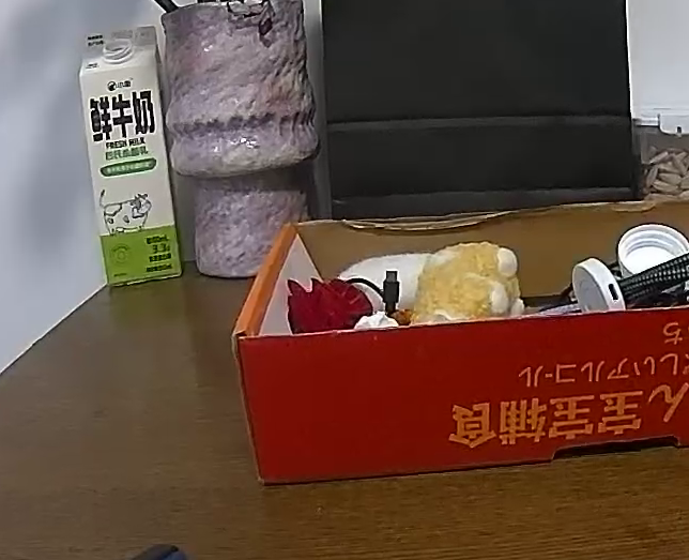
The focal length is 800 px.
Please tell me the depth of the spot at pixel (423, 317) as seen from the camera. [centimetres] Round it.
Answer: 44 centimetres
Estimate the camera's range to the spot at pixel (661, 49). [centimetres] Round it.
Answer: 72 centimetres
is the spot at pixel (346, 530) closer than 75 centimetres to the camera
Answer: Yep
